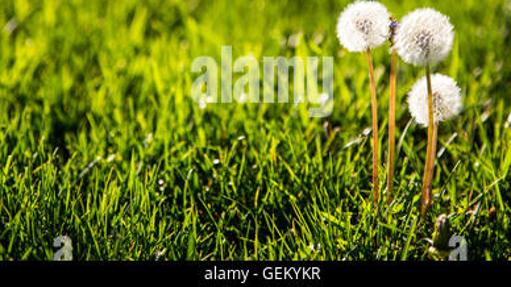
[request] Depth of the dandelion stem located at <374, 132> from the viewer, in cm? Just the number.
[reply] 57.6
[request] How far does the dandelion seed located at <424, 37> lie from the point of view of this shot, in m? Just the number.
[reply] 0.545
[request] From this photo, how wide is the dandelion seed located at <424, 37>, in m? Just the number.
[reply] 0.041
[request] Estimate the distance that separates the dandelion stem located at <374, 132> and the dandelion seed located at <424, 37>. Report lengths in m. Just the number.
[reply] 0.079
